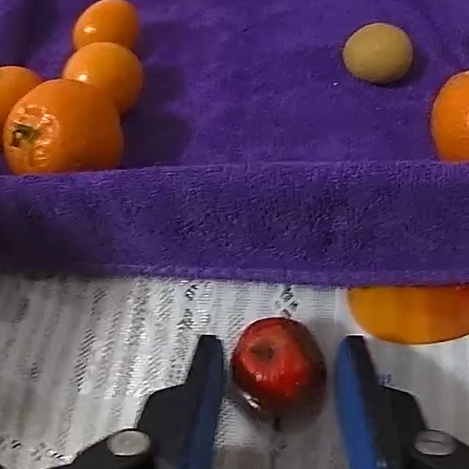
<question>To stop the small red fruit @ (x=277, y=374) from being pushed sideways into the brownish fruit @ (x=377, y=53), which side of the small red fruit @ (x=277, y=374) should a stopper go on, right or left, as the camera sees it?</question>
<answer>right</answer>
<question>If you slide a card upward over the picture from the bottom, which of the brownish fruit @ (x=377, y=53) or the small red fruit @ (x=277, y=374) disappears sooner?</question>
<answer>the small red fruit</answer>
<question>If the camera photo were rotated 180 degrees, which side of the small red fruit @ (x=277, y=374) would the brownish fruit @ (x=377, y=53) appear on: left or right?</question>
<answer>left</answer>
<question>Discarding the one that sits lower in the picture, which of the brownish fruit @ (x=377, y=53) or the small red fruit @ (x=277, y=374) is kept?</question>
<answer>the brownish fruit</answer>
